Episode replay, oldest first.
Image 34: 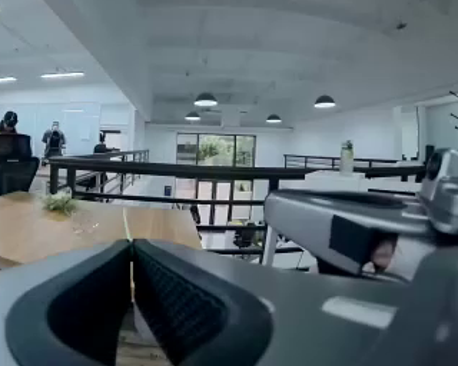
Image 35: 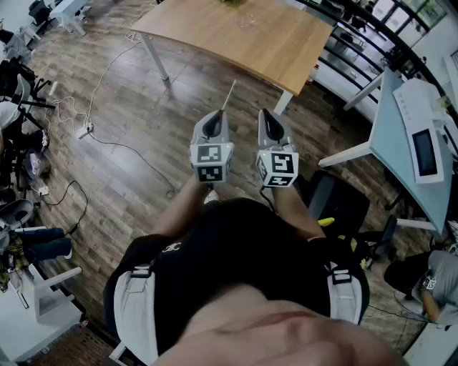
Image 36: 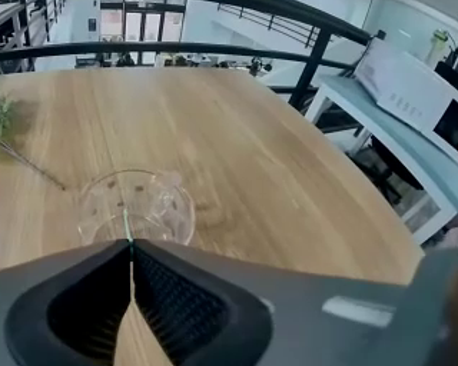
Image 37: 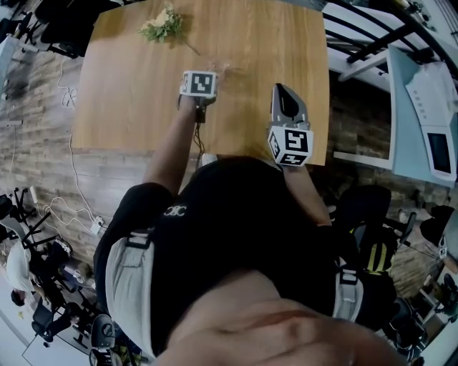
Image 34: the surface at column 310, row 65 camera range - 20.9 ft
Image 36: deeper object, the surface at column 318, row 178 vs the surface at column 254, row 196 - the surface at column 318, row 178
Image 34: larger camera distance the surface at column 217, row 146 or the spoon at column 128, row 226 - the surface at column 217, row 146
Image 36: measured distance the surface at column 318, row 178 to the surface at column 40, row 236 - 1.5 ft
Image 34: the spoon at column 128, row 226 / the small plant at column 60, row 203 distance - 1.4 ft
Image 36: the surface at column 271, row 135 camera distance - 1.5 ft
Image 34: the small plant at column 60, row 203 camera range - 3.0 ft
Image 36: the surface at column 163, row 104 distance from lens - 1.4 ft
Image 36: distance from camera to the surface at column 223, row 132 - 1.4 ft
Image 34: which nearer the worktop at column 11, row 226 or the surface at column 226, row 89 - the worktop at column 11, row 226
